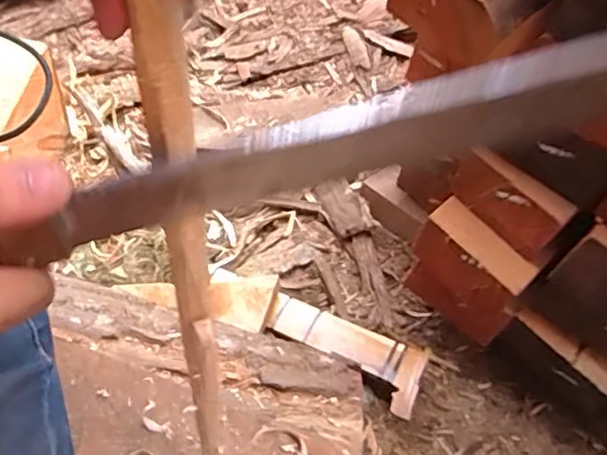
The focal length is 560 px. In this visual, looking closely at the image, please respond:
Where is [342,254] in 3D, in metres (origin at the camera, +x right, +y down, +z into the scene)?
(0.054, 0.043, 0.869)

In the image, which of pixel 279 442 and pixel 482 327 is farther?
pixel 482 327

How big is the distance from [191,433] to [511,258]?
400mm

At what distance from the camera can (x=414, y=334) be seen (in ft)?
2.59

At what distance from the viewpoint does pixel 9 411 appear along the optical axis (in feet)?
0.87

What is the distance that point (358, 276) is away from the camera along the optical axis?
2.773 ft

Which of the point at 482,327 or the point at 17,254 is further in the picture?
the point at 482,327

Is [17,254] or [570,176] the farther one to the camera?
[570,176]

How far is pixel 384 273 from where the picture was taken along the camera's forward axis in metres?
0.85

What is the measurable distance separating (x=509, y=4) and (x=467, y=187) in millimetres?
201

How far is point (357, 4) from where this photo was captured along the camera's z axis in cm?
142.2

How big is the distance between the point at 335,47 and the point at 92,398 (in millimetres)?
1024

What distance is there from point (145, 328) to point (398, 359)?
1.041ft

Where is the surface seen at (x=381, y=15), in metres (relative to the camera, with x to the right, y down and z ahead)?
(0.166, -0.480, 1.360)

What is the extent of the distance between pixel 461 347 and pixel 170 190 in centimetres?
68.1

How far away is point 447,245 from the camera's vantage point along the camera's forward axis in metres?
0.64

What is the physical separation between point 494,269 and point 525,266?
0.04 m

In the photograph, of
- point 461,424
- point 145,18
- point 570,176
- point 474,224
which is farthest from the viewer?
point 461,424

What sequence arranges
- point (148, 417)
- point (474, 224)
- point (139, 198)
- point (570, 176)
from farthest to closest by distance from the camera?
point (474, 224) > point (570, 176) > point (148, 417) > point (139, 198)

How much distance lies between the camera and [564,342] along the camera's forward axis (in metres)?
0.65

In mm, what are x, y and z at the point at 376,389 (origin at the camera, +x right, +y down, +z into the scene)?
(89, 207, 716)

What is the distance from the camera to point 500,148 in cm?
63.1

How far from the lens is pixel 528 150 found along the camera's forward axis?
61.2 centimetres
